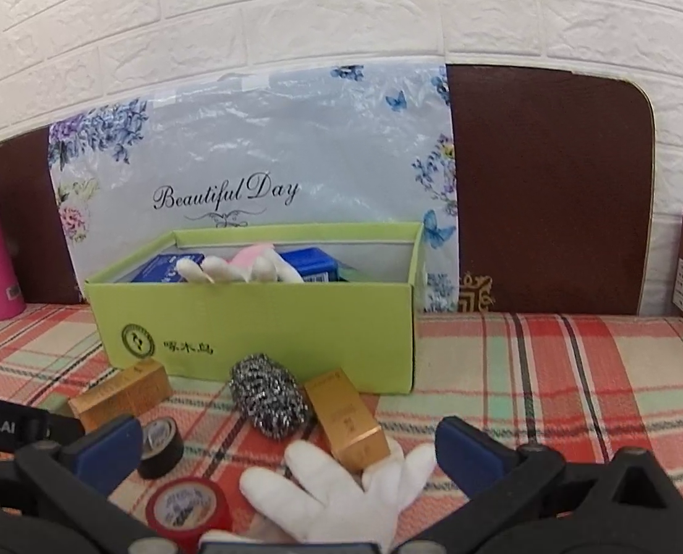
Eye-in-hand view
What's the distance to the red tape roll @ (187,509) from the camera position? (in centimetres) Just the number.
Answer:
21
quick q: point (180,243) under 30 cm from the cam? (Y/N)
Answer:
N.
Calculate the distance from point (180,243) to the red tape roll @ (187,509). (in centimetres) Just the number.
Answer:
35
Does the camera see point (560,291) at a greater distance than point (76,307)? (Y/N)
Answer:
N.
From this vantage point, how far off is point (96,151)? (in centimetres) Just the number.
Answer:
48
